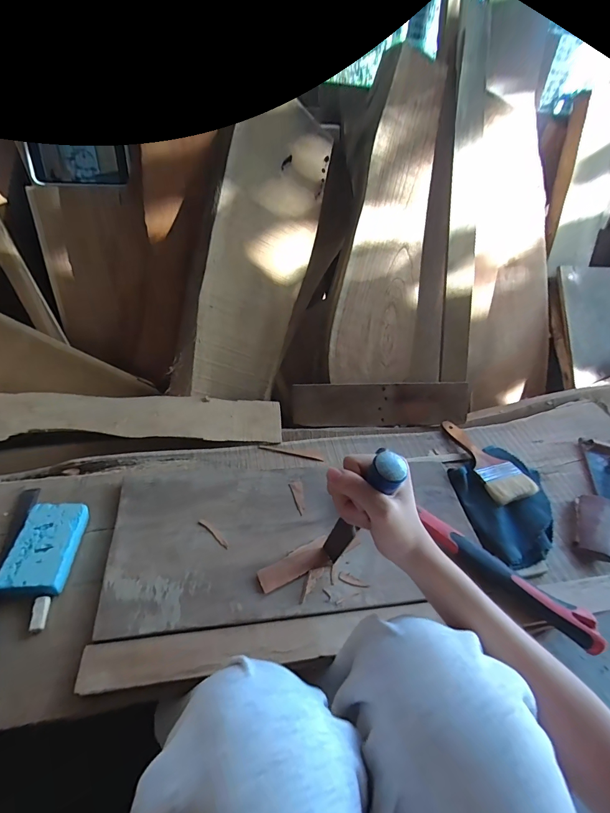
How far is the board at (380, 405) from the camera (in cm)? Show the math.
Edge pixels: (289, 406), (469, 404)
Real span ≈ 35.2 cm
Apparent span = √((469 - 289)² + (406 - 404)²) = 180 px
Focal length ≈ 360 px
Depth = focal length × real span / apparent span = 360 × 35.2 / 180 = 70.4 cm
